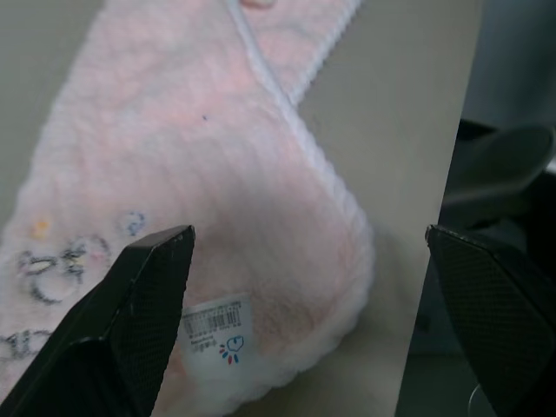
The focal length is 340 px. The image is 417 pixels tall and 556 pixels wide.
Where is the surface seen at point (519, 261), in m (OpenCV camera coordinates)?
(0.049, 0.011, 0.069)

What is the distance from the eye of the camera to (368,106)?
0.178 m

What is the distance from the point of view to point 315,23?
0.698 ft

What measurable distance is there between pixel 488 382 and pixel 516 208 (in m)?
0.326

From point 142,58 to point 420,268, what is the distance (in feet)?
0.618

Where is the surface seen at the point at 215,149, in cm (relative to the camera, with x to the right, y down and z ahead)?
(-3.0, -2.9, 16.4)

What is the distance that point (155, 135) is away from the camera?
0.169m

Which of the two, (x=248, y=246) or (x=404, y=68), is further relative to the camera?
(x=404, y=68)

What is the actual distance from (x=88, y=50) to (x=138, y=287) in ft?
0.667

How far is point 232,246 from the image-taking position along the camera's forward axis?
0.138m

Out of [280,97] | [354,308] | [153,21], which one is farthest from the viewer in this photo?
[153,21]

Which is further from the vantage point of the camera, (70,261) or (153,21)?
(153,21)

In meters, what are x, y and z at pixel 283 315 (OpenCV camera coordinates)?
(0.002, 0.038, 0.124)

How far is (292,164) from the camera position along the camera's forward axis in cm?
15.8

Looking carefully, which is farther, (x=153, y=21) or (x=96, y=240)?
(x=153, y=21)

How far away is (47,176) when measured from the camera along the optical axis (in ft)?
0.521

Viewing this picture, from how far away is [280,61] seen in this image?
196mm

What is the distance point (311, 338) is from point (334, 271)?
0.027 m

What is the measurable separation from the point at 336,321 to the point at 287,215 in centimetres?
4.7

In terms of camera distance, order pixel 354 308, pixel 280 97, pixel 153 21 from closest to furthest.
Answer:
pixel 354 308
pixel 280 97
pixel 153 21

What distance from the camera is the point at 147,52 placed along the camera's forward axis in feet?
0.663

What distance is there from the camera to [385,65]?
7.65 inches

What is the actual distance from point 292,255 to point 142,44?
0.165 meters
